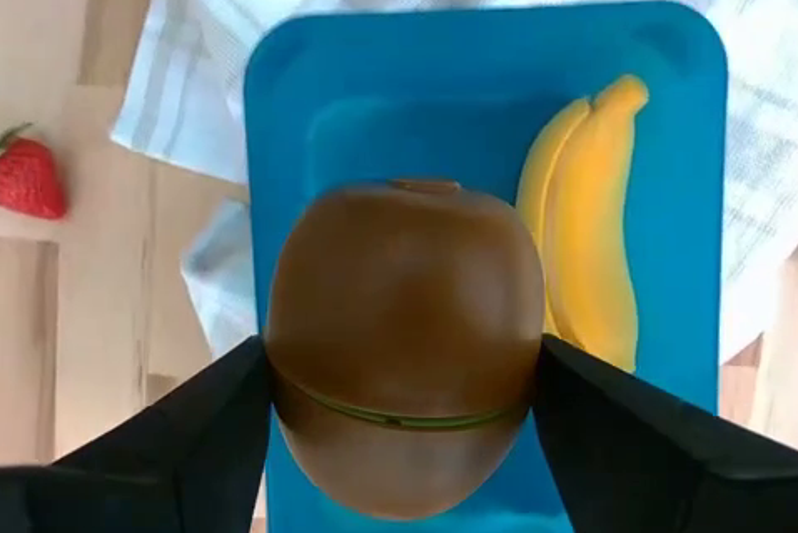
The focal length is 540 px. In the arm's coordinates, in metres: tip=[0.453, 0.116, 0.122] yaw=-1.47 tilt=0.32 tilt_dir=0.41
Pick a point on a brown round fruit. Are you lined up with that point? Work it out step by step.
Brown round fruit: pixel (406, 341)
Going straight down, the gripper lands at: (408, 359)
Offset right in the picture ≈ 0.000 m
Offset up in the picture ≈ 0.009 m
Picture right, in the arm's axes = (cos(yaw), sin(yaw)) = (cos(-1.47), sin(-1.47)) = (0.101, -0.995)
Picture up, in the arm's axes = (-sin(yaw), cos(yaw)) = (0.995, 0.101)
Move = offset right × picture right + offset up × picture up = 0.000 × (0.101, -0.995) + 0.009 × (0.995, 0.101) = (0.009, 0.001) m
Goal = tip + move = (0.453, 0.116) + (0.009, 0.001) = (0.462, 0.117) m
Length of the move = √(0.009² + 0.001²) = 0.009 m
Lined up (within 0.02 m)? 0.009 < 0.02, so yes
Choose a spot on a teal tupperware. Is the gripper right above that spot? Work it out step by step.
Teal tupperware: pixel (481, 65)
Going straight down, the gripper lands at: (408, 359)
Offset right in the picture ≈ 0.023 m
Offset up in the picture ≈ 0.081 m
Picture right, in the arm's axes = (cos(yaw), sin(yaw)) = (cos(-1.47), sin(-1.47)) = (0.101, -0.995)
Picture up, in the arm's axes = (-sin(yaw), cos(yaw)) = (0.995, 0.101)
Move = offset right × picture right + offset up × picture up = 0.023 × (0.101, -0.995) + 0.081 × (0.995, 0.101) = (0.083, -0.015) m
Goal = tip + move = (0.453, 0.116) + (0.083, -0.015) = (0.536, 0.101) m
Length of the move = √(0.083² + (-0.015)²) = 0.084 m
Lined up (within 0.02 m)? 0.084 ≥ 0.02, so no
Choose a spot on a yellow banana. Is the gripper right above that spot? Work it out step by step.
Yellow banana: pixel (583, 216)
Going straight down, the gripper lands at: (408, 359)
Offset right in the picture ≈ 0.055 m
Offset up in the picture ≈ 0.032 m
Picture right, in the arm's axes = (cos(yaw), sin(yaw)) = (cos(-1.47), sin(-1.47)) = (0.101, -0.995)
Picture up, in the arm's axes = (-sin(yaw), cos(yaw)) = (0.995, 0.101)
Move = offset right × picture right + offset up × picture up = 0.055 × (0.101, -0.995) + 0.032 × (0.995, 0.101) = (0.037, -0.051) m
Goal = tip + move = (0.453, 0.116) + (0.037, -0.051) = (0.490, 0.065) m
Length of the move = √(0.037² + (-0.051)²) = 0.063 m
Lined up (within 0.02 m)? 0.063 ≥ 0.02, so no
